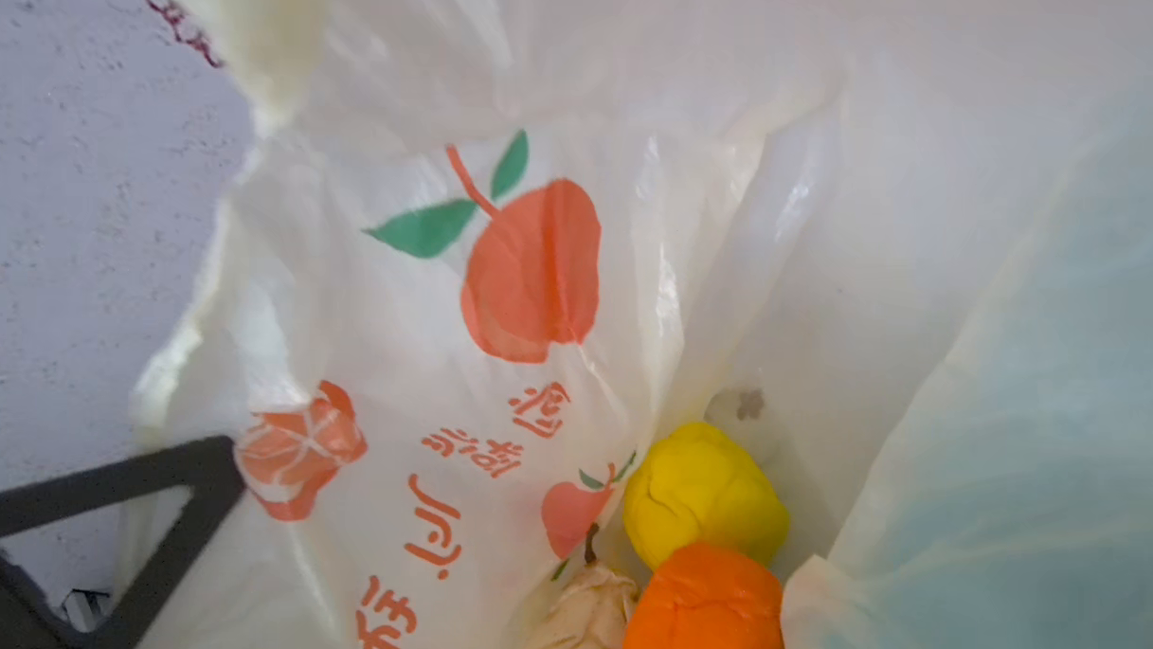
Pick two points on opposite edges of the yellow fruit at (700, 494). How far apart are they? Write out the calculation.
Actual size ~ 6.2 cm
Opposite edges: (624, 497), (774, 492)
Apparent size = sqrt((774 - 624)**2 + (497 - 492)**2) = 150 px
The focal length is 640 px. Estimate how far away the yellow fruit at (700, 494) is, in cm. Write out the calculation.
Distance from the camera = focal length * actual size / apparent size = 640 * 6.2 / 150 = 26.5 cm
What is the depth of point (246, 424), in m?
0.18
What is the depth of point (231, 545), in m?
0.18
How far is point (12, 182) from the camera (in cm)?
42.8
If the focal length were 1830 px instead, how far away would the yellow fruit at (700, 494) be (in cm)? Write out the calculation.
Distance from the camera = focal length * actual size / apparent size = 1830 * 6.2 / 150 = 75.6 cm
